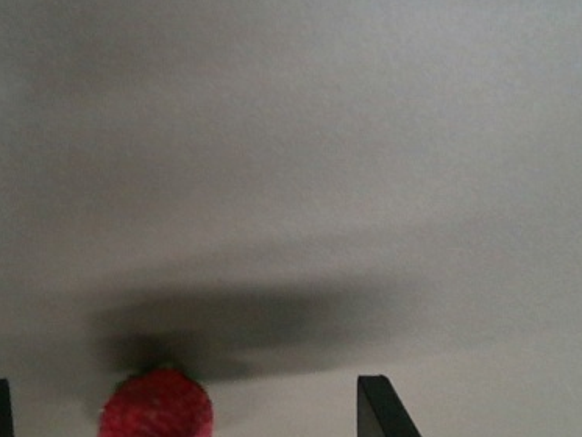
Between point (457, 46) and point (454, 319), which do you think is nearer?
point (457, 46)

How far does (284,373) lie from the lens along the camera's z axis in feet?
0.616

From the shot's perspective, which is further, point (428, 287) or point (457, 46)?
point (428, 287)

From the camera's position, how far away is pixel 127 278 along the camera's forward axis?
164mm

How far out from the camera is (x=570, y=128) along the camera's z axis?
0.553ft

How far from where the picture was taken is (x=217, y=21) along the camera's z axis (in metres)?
0.138

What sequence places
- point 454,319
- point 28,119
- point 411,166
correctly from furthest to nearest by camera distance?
point 454,319 > point 411,166 > point 28,119

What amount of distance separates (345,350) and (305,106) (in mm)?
78

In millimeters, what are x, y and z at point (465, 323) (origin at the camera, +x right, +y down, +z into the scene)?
(52, 31, 191)

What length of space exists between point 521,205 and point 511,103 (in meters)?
0.031

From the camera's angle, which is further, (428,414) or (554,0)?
(428,414)

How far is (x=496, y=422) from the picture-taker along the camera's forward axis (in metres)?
0.211

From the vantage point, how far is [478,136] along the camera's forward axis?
164 millimetres

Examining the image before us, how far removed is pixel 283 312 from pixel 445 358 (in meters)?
0.055

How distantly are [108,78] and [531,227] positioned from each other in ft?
0.408

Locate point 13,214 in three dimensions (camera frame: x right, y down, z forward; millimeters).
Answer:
(-72, -1, 150)

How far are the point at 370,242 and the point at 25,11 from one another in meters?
0.107

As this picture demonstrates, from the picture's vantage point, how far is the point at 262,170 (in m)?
0.157

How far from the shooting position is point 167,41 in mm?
138

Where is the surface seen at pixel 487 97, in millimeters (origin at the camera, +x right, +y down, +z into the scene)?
(50, -32, 160)

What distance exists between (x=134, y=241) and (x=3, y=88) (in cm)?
5.1

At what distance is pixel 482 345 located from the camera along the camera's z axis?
19.6 centimetres

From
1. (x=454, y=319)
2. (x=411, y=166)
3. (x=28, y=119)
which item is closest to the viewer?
(x=28, y=119)
